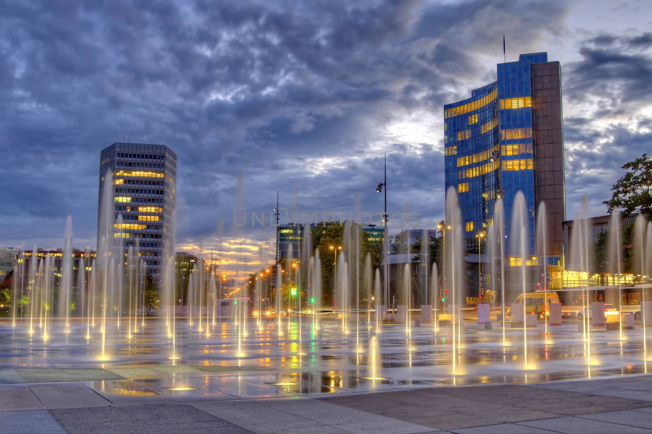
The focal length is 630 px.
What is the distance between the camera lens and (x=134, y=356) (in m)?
19.8

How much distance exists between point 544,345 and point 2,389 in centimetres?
1994

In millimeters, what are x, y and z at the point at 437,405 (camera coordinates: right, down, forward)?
(1882, 3179, 10594)

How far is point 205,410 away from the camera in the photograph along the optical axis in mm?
9969

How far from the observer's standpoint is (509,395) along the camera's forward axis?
37.9ft

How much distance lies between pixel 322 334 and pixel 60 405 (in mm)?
24621

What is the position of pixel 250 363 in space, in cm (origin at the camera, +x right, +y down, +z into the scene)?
(-210, 410, 1756)

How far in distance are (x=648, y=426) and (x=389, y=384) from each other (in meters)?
5.64

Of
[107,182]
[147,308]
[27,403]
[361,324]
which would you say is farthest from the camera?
[147,308]

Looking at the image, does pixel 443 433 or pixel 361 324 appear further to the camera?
pixel 361 324

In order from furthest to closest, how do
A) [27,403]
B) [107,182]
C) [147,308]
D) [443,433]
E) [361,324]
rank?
[147,308] → [361,324] → [107,182] → [27,403] → [443,433]

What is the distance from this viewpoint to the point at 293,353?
21.1 meters

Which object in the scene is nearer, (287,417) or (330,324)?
(287,417)

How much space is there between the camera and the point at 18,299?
68.5 metres

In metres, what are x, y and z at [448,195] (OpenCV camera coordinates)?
(10.38, -1.81, 53.19)

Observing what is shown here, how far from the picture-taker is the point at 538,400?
11078 millimetres

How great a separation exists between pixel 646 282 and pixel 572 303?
19.6 metres

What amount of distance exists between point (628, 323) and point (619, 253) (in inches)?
256

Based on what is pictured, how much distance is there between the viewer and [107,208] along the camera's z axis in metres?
29.4

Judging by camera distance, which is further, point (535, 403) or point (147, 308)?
point (147, 308)

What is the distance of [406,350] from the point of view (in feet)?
72.6

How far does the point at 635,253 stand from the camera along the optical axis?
161ft

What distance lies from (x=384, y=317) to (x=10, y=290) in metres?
45.3
